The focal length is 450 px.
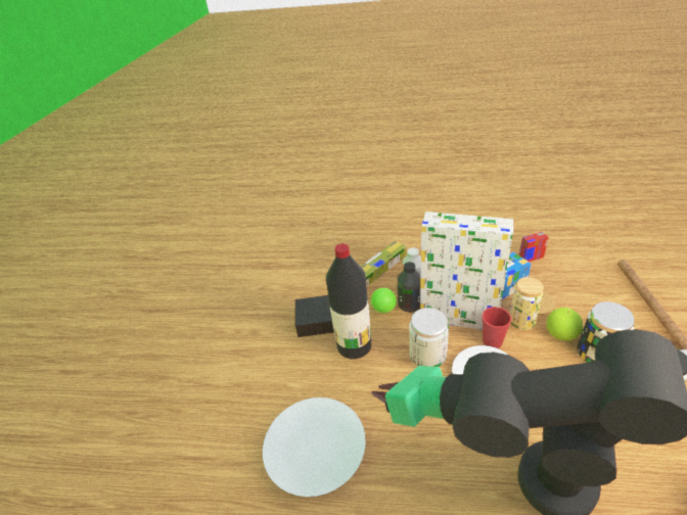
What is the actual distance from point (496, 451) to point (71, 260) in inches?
57.81

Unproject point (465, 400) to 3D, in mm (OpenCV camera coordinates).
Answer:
(177, 207, 645)

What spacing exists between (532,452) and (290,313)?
674 millimetres

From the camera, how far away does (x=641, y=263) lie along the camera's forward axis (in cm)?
124.8

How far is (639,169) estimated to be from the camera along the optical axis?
1.63 meters

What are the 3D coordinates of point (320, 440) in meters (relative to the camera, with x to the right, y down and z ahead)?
(-0.047, 0.382, 0.934)

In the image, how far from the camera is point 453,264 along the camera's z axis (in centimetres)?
101.6

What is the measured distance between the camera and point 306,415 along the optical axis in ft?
3.21

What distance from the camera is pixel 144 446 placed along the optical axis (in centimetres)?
97.2

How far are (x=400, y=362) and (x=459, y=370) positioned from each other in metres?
0.14

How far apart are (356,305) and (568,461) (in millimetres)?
486

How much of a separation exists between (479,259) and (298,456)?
0.57m

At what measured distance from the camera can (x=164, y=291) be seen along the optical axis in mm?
1360

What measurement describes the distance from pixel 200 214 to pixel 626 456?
1.46 metres

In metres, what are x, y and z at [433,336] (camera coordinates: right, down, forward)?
(0.198, 0.173, 0.973)

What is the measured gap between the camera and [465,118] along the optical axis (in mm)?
2127

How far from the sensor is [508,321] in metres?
1.04

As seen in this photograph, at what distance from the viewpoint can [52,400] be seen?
109.2 centimetres
